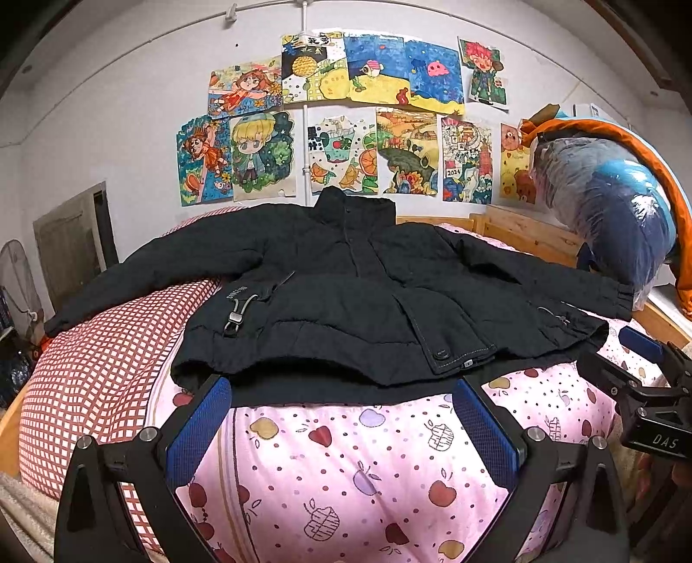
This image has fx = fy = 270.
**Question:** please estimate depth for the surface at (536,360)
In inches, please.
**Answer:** Its depth is about 8.0 inches.

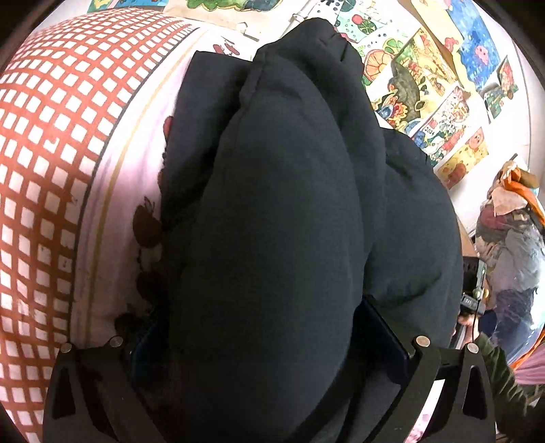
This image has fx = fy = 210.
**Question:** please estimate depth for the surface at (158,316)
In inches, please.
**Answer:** Its depth is about 3.2 inches.

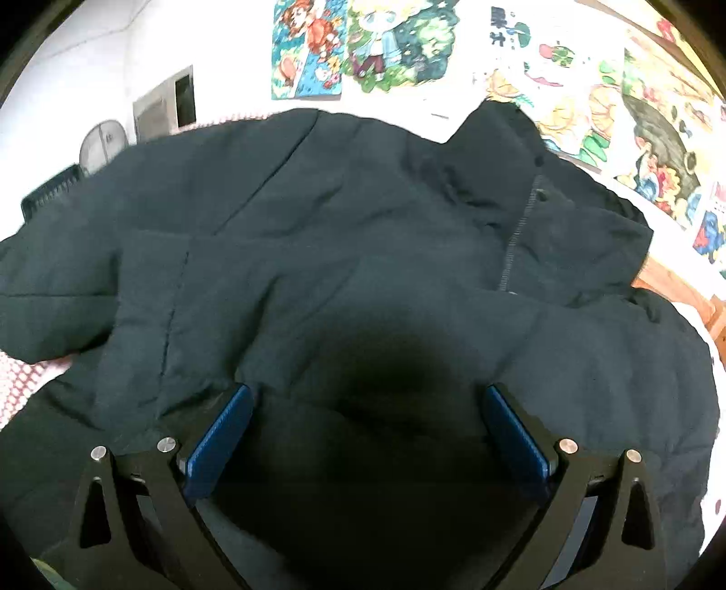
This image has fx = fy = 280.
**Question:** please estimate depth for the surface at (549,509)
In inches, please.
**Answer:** Its depth is about 1.7 inches.

